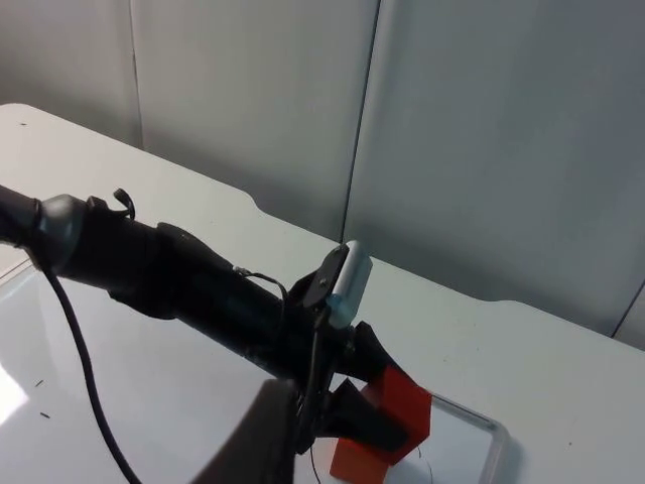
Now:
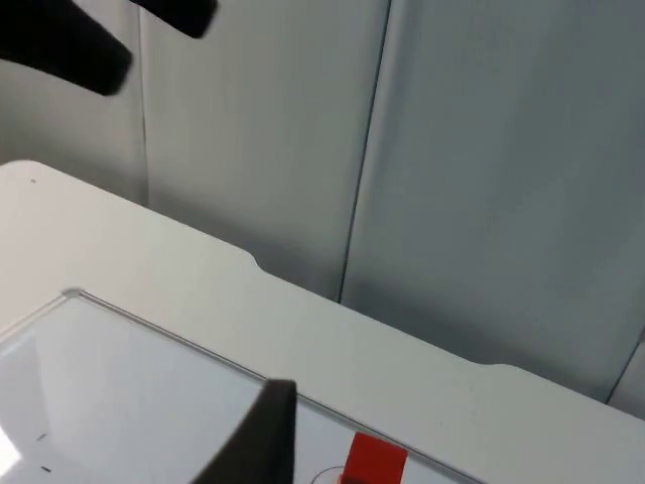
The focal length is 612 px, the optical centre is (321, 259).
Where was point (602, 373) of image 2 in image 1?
[608, 307]
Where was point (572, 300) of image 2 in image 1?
[579, 234]
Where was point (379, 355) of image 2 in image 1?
[382, 294]
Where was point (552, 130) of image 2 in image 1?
[562, 55]
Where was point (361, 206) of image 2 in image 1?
[362, 142]
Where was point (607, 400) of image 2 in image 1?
[613, 333]
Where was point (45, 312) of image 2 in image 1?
hidden
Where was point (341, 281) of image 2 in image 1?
[342, 220]
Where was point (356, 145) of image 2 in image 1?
[355, 78]
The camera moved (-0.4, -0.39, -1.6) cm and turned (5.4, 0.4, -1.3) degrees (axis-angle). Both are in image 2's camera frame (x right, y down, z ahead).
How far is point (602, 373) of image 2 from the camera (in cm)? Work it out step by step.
Same point in image 1: (608, 307)
Lens distortion: small
Corrected for the turn = (608, 307) rotated by (-5.4, -0.4, 1.3) degrees = (605, 372)
Parallax in x = 605 - 602 = 3 px, too small to triangulate
Estimated depth ≈ 81.2 cm
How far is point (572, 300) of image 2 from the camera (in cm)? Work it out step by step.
Same point in image 1: (579, 234)
Lens distortion: small
Corrected for the turn = (579, 234) rotated by (-5.4, -0.4, 1.3) degrees = (574, 298)
Parallax in x = 574 - 572 = 2 px, too small to triangulate
Estimated depth ≈ 78.2 cm
